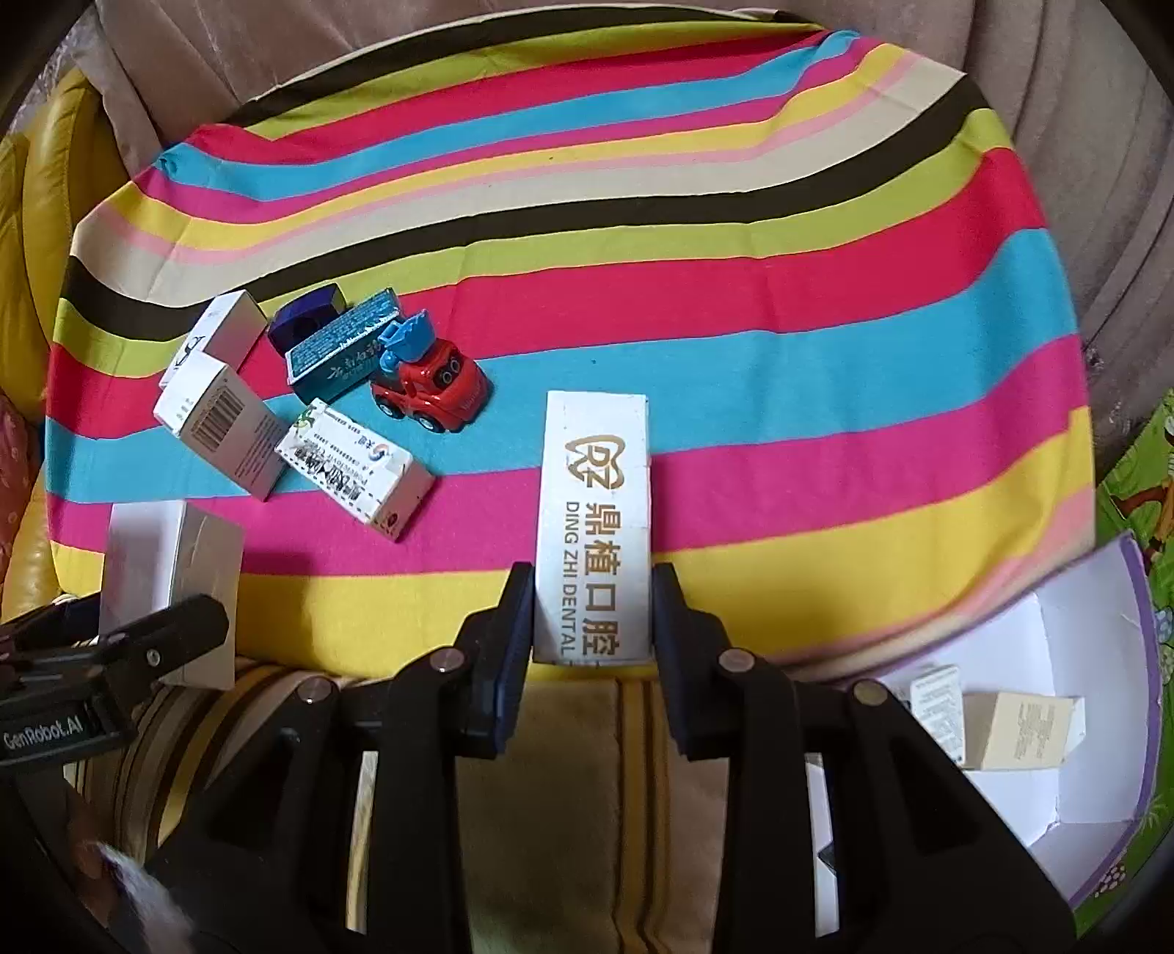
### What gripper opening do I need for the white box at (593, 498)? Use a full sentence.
The width of the white box at (593, 498) is 29 millimetres.

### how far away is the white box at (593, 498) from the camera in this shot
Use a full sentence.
The white box at (593, 498) appears at a camera distance of 120 millimetres.

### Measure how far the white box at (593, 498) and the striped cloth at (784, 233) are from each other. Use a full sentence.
Measured in 3D, the distance from the white box at (593, 498) to the striped cloth at (784, 233) is 243 millimetres.

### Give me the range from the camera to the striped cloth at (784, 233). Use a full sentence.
Along the camera's viewing axis, the striped cloth at (784, 233) is 253 millimetres out.

